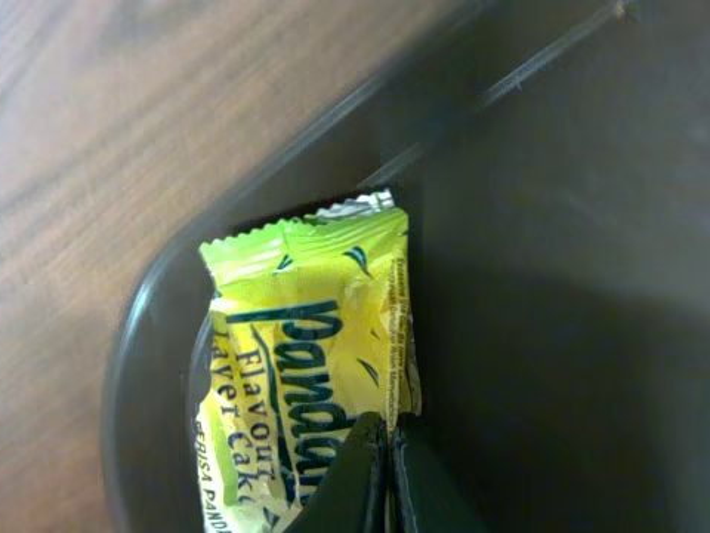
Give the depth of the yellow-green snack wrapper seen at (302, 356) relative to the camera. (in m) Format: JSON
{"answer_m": 0.093}
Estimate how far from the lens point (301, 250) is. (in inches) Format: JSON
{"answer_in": 3.8}
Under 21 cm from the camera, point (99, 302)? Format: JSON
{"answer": true}
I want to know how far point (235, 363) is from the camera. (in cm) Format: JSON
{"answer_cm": 9.7}
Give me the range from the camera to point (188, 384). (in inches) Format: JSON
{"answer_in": 4.9}
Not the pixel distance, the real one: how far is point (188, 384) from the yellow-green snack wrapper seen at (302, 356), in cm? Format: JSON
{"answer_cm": 4.7}
